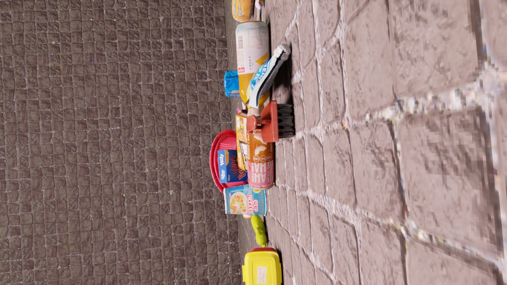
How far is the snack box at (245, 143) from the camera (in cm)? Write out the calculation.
Edges: (243, 111), (246, 170)
Physical span across the view ~ 14.4 cm
Apparent span = sqrt((246 - 243)**2 + (170 - 111)**2) = 59 px
Focal length ~ 360 px
Depth = focal length * physical span / apparent span = 360 * 14.4 / 59 = 87.9 cm
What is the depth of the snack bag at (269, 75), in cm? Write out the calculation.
Edges: (285, 44), (248, 106)
Physical span across the view ~ 12.4 cm
Apparent span = sqrt((285 - 248)**2 + (106 - 44)**2) = 72 px
Depth = focal length * physical span / apparent span = 360 * 12.4 / 72 = 62.0 cm
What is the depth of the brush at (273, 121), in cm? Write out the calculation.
Edges: (246, 121), (294, 121)
Physical span across the view ~ 8.0 cm
Apparent span = 294 - 246 = 48 px
Depth = focal length * physical span / apparent span = 360 * 8.0 / 48 = 60.0 cm
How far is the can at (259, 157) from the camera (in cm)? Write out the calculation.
Edges: (256, 117), (258, 189)
Physical span across the view ~ 15.4 cm
Apparent span = sqrt((258 - 256)**2 + (189 - 117)**2) = 72 px
Depth = focal length * physical span / apparent span = 360 * 15.4 / 72 = 77.0 cm
